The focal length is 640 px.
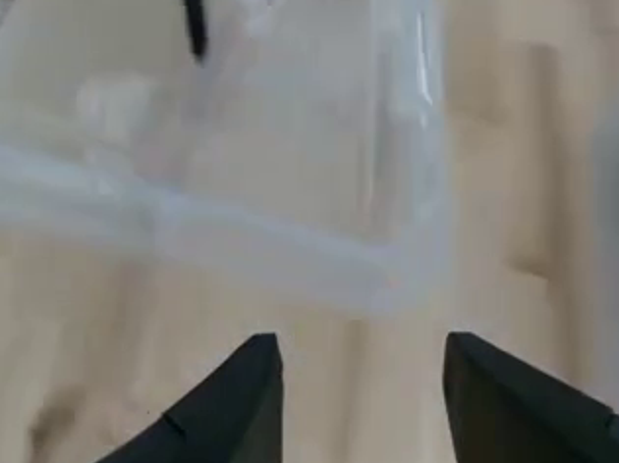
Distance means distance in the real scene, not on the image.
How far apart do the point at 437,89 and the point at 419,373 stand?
18.3cm

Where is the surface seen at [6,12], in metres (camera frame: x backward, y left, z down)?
(-0.364, 0.172, -0.125)

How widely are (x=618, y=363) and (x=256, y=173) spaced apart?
213 millimetres

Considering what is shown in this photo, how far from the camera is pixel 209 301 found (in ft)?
0.995

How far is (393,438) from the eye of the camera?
0.941ft

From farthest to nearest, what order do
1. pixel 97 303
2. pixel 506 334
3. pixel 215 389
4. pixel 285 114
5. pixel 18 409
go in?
pixel 285 114, pixel 506 334, pixel 97 303, pixel 18 409, pixel 215 389

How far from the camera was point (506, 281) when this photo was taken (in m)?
0.338

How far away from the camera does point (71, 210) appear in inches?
12.32

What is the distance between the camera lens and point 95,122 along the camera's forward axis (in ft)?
1.116

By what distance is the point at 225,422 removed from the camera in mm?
71

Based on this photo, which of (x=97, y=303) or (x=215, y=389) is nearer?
(x=215, y=389)

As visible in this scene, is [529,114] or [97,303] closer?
[97,303]

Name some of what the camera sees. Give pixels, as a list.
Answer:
- clear plastic wrapper (130, 128)

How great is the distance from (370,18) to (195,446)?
387mm

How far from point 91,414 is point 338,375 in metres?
0.112

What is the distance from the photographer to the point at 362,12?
0.416m

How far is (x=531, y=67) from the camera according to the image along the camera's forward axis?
0.420 meters

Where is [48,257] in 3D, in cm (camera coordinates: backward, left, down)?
(-29.9, 12.4, 1.3)
